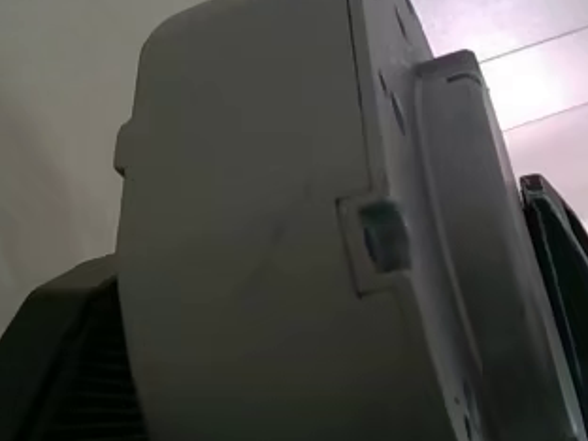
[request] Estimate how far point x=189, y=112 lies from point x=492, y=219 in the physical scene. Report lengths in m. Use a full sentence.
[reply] The actual distance between point x=492, y=219 and point x=189, y=112 is close to 0.035 metres.
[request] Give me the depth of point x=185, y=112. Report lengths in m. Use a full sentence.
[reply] From the look of it, point x=185, y=112 is 0.083 metres from the camera.
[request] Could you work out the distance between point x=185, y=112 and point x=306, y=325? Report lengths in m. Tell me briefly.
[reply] The straight-line distance between point x=185, y=112 and point x=306, y=325 is 0.029 metres.
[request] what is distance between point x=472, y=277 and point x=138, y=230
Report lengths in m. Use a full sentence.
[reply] A string stretched from point x=472, y=277 to point x=138, y=230 would measure 0.035 metres.
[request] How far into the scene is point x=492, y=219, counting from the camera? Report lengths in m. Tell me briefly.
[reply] The depth at point x=492, y=219 is 0.079 metres.
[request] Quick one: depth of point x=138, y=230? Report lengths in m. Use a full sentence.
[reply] From the viewpoint of this photo, point x=138, y=230 is 0.076 metres away.
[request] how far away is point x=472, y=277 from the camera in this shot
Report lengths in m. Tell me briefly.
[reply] The range from the camera to point x=472, y=277 is 0.077 metres.
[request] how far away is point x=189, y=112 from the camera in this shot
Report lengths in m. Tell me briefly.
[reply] Point x=189, y=112 lies at roughly 0.083 metres from the camera.
